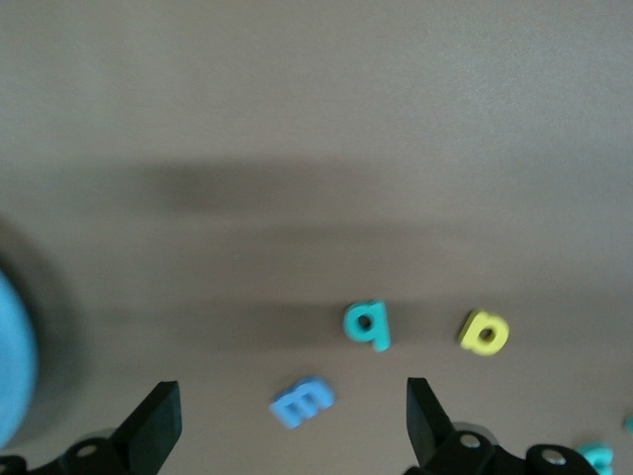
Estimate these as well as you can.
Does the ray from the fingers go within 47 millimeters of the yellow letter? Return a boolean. False
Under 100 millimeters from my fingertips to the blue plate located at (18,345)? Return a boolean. False
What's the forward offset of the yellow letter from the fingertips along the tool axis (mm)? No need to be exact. 68 millimeters
